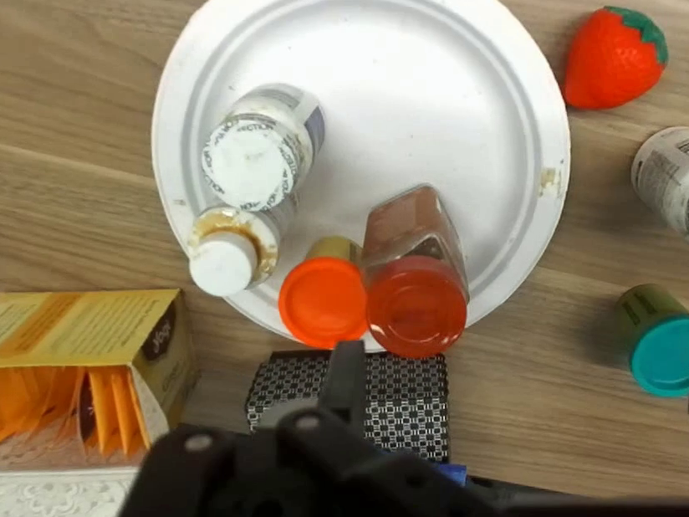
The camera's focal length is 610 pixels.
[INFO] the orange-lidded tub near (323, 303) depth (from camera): 0.32m
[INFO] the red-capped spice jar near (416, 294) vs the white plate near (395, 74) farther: The white plate
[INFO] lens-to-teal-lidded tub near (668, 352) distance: 0.32m
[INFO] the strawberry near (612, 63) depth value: 0.27m
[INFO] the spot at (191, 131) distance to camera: 0.34m
